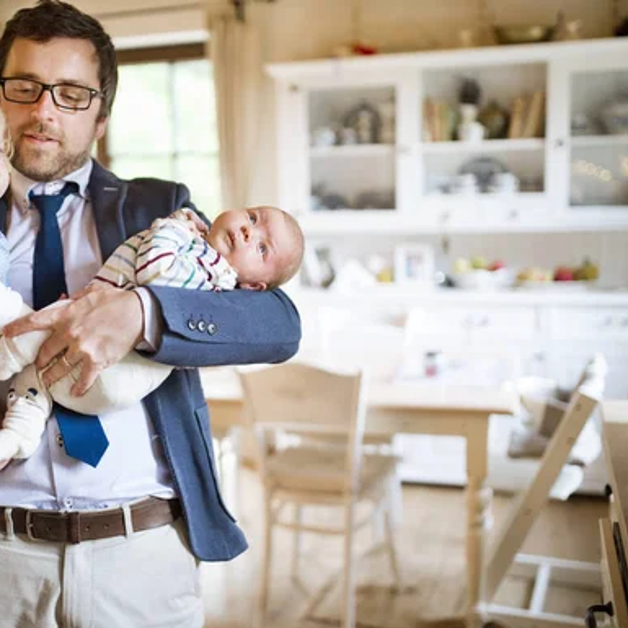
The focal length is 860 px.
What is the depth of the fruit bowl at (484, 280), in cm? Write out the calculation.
Endpoints: (453, 280), (514, 278)
Physical size: about 30.4 cm
Size in the image = sqrt((514 - 453)^2 + (280 - 278)^2) = 61 px
Distance from the camera = focal length * physical size / size in the image = 860 * 30.4 / 61 = 428.6 cm
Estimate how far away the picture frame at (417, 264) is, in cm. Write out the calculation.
Endpoints: (414, 242), (414, 285)
Physical size: about 22.1 cm
Size in the image = 285 - 242 = 43 px
Distance from the camera = focal length * physical size / size in the image = 860 * 22.1 / 43 = 442.0 cm
